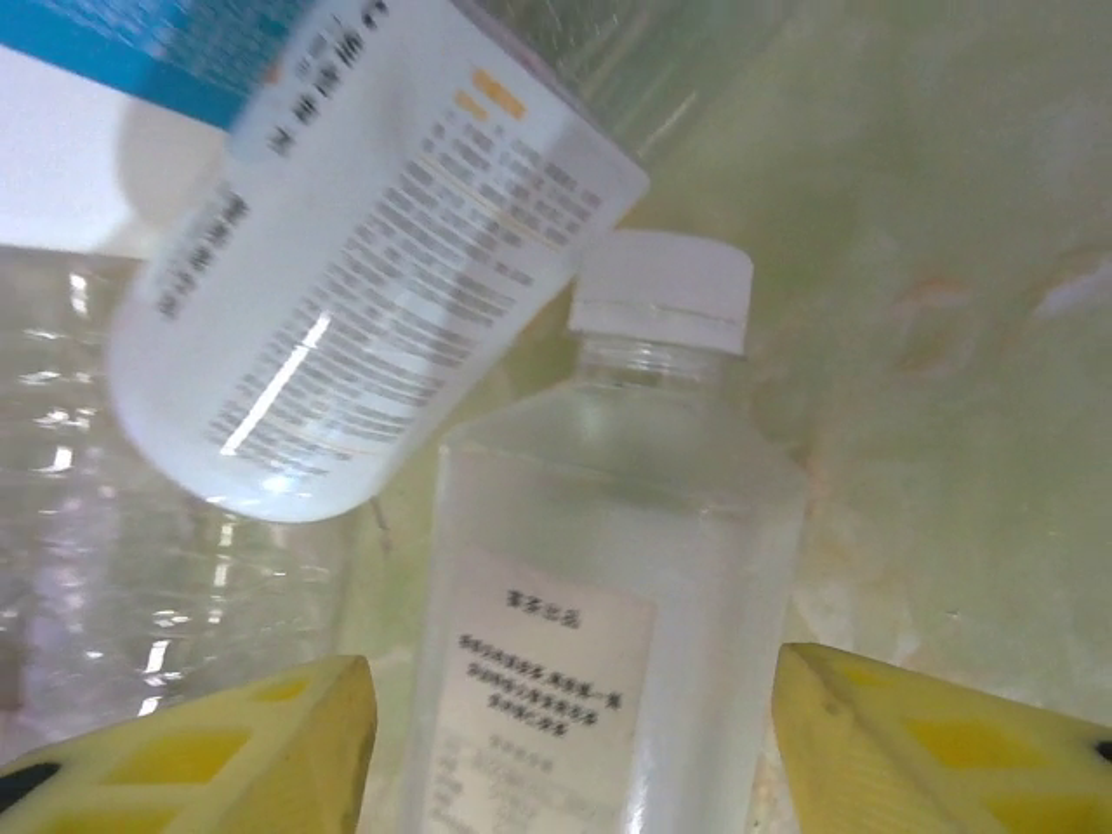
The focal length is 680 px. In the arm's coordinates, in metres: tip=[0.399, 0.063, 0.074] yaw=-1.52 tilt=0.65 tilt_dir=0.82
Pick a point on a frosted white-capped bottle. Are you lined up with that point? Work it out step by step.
Frosted white-capped bottle: at (608, 522)
Spot straight below the gripper: (585, 674)
Offset right in the image ≈ 0.004 m
Offset up in the image ≈ 0.022 m
Image right, in the arm's axes = (cos(yaw), sin(yaw)) = (cos(-1.52), sin(-1.52)) = (0.051, -0.999)
Image up, in the arm's axes = (-sin(yaw), cos(yaw)) = (0.999, 0.051)
Move = offset right * image right + offset up * image up = 0.004 * (0.051, -0.999) + 0.022 * (0.999, 0.051) = (0.022, -0.003) m
Target = tip + move = (0.399, 0.063) + (0.022, -0.003) = (0.421, 0.060) m
Distance to move = sqrt(0.022^2 + (-0.003)^2) = 0.022 m
Lined up (within 0.02 m)? 0.022 >= 0.02, so no
